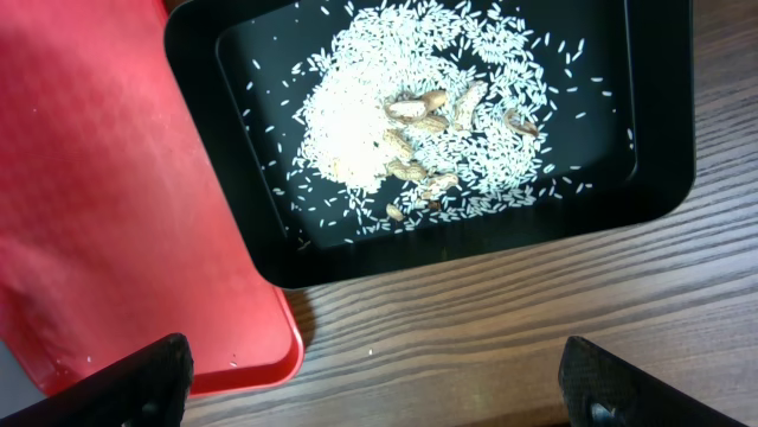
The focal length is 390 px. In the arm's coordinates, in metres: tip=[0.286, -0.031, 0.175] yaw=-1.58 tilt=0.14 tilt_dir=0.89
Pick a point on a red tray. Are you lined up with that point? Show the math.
Red tray: at (127, 271)
Going straight down, the gripper lands at: (406, 179)
Gap right in the picture ≈ -0.238 m
Gap up in the picture ≈ -0.095 m
Picture right, in the arm's axes = (cos(yaw), sin(yaw)) = (cos(-1.58), sin(-1.58)) = (-0.009, -1.000)
Picture up, in the arm's axes = (-sin(yaw), cos(yaw)) = (1.000, -0.009)
Move = gap right · picture right + gap up · picture up = -0.238 · (-0.009, -1.000) + (-0.095) · (1.000, -0.009) = (-0.093, 0.239) m
Goal = tip + move = (0.286, -0.031) + (-0.093, 0.239) = (0.193, 0.208) m
Distance to move = √((-0.093)² + 0.239²) = 0.256 m
Lined up (within 0.02 m)? 0.256 ≥ 0.02, so no
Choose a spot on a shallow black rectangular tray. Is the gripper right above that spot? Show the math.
Shallow black rectangular tray: at (637, 31)
Going straight down, the gripper lands at: (406, 179)
Gap right in the picture ≈ 0.126 m
Gap up in the picture ≈ 0.090 m
Picture right, in the arm's axes = (cos(yaw), sin(yaw)) = (cos(-1.58), sin(-1.58)) = (-0.009, -1.000)
Picture up, in the arm's axes = (-sin(yaw), cos(yaw)) = (1.000, -0.009)
Move = gap right · picture right + gap up · picture up = 0.126 · (-0.009, -1.000) + 0.090 · (1.000, -0.009) = (0.089, -0.127) m
Goal = tip + move = (0.286, -0.031) + (0.089, -0.127) = (0.375, -0.158) m
Distance to move = √(0.089² + (-0.127)²) = 0.155 m
Lined up (within 0.02 m)? 0.155 ≥ 0.02, so no
